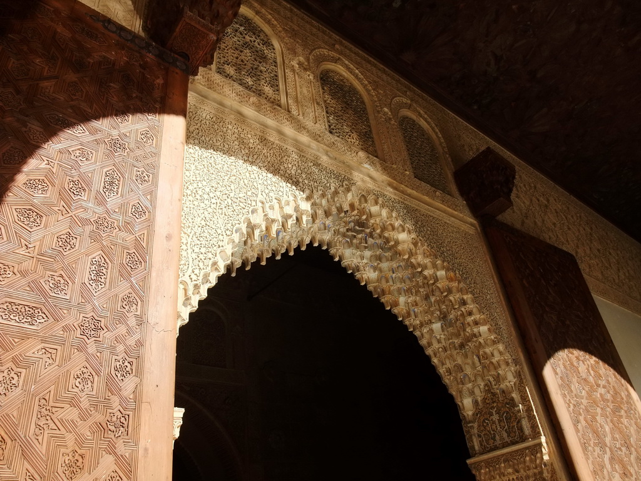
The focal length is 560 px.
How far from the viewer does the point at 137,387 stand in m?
1.81

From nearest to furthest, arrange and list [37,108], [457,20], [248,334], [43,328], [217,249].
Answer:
[43,328]
[37,108]
[217,249]
[457,20]
[248,334]

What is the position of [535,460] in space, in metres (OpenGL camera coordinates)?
(1.33, -1.36, -3.44)

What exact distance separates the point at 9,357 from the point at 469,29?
4187 mm

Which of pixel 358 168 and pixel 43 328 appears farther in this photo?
pixel 358 168

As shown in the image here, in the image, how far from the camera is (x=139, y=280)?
2.02 meters

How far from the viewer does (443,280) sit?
3.85m

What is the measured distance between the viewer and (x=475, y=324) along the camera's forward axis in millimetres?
3842

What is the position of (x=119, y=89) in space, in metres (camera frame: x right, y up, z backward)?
(-0.86, 0.64, -2.37)

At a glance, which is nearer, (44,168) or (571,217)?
(44,168)

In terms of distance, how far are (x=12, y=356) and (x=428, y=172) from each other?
3466 millimetres

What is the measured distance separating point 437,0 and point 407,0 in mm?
245

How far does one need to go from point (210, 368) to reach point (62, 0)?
12.0 ft

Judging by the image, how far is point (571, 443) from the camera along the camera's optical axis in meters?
3.52

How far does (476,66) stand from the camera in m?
4.89

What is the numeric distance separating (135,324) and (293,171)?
1514 mm

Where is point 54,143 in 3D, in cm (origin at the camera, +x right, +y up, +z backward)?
(-97, 35, -202)

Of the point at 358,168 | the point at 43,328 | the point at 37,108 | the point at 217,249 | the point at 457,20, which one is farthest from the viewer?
the point at 457,20

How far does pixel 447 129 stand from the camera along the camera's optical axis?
5086 mm

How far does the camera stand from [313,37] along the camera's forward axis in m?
4.22

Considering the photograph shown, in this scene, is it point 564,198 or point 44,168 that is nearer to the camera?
point 44,168

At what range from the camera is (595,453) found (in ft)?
12.0

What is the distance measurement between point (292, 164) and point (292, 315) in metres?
3.45
